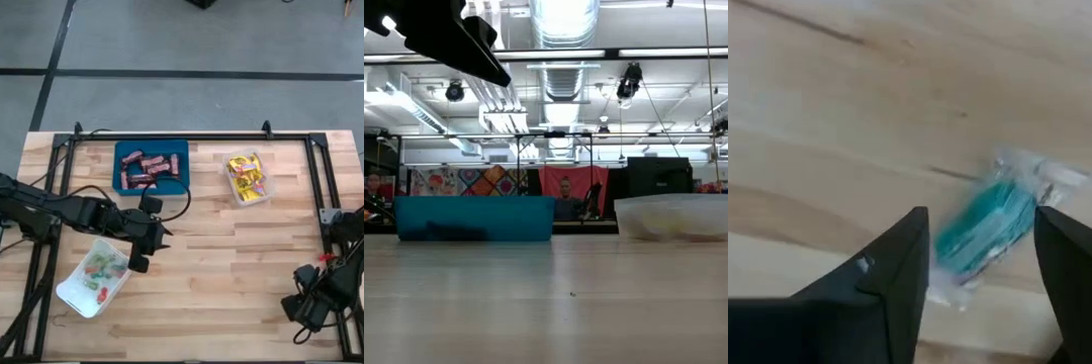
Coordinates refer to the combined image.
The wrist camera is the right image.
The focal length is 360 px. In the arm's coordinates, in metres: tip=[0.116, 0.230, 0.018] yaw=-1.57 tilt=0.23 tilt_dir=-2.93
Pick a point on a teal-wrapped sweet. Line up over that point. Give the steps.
Teal-wrapped sweet: pixel (981, 229)
Going straight down, the gripper lands at: (983, 173)
Offset right in the image ≈ 0.000 m
Offset up in the image ≈ -0.024 m
Image right, in the arm's axes = (cos(yaw), sin(yaw)) = (cos(-1.57), sin(-1.57)) = (0.001, -1.000)
Image up, in the arm's axes = (-sin(yaw), cos(yaw)) = (1.000, 0.001)
Move = offset right × image right + offset up × image up = 0.000 × (0.001, -1.000) + (-0.024) × (1.000, 0.001) = (-0.024, 0.000) m
New position = tip + move = (0.116, 0.230) + (-0.024, 0.000) = (0.092, 0.230) m
Length of the move = √((-0.024)² + 0.000²) = 0.024 m
Lined up already (within 0.02 m)? 0.024 ≥ 0.02, so no
